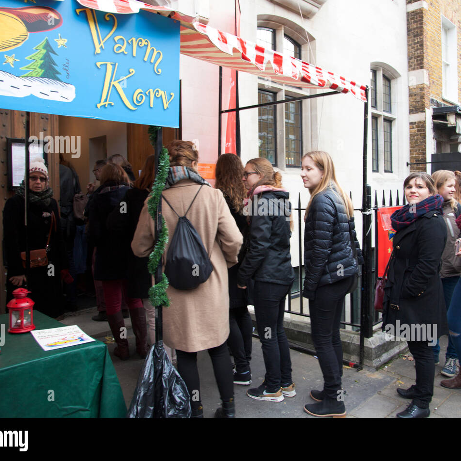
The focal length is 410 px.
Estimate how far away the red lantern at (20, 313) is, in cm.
257.0
